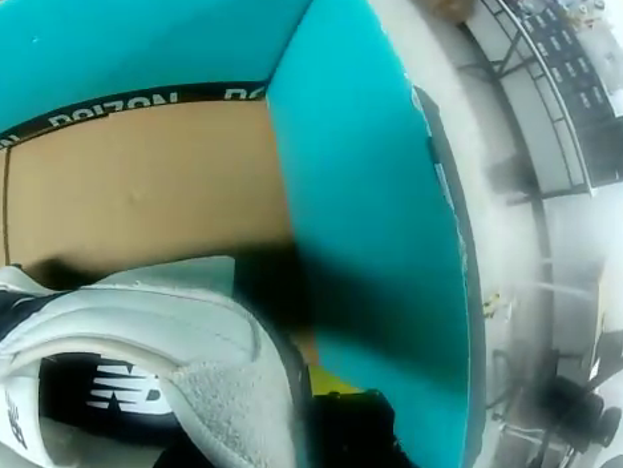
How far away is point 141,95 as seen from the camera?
17.1 centimetres

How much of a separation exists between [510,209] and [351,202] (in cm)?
218.1

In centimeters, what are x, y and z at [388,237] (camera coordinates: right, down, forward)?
(3.5, 0.1, 12.4)

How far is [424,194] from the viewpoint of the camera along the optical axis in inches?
3.91

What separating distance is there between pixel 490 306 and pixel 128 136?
1944 mm

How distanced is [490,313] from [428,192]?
188.9 centimetres

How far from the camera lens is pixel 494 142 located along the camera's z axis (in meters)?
1.764

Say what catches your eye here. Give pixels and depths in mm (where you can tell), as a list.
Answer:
- teal shoebox [364, 180]: 133 mm
- white shoe [113, 380]

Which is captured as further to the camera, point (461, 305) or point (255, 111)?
point (255, 111)

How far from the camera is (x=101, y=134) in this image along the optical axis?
0.564 feet

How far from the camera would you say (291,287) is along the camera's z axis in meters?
0.219

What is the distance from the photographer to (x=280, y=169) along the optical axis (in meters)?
0.228

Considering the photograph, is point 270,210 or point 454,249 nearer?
point 454,249

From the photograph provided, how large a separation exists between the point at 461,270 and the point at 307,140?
5.07 inches

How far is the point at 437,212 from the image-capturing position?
0.312 ft

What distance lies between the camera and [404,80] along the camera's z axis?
0.307 feet

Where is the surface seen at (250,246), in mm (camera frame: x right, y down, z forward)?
(-47, 9, 211)

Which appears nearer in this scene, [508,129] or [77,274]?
[77,274]
